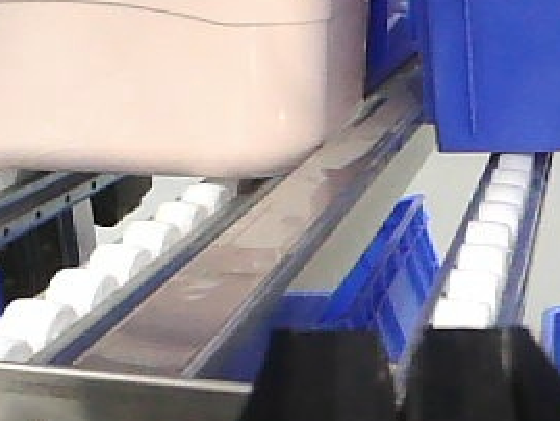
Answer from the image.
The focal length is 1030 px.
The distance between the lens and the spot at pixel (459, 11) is 63 cm.
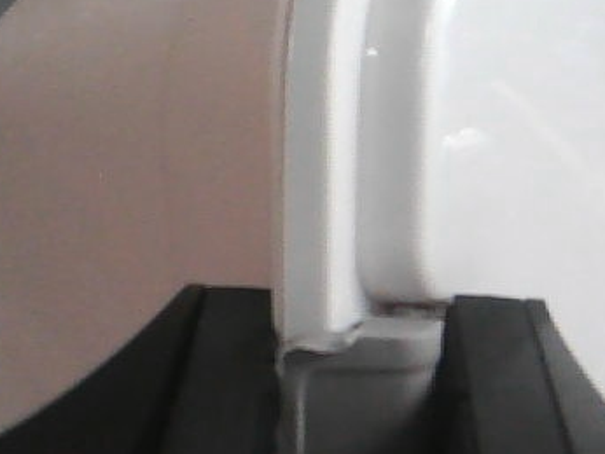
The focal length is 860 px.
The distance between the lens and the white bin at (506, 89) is 11 cm.
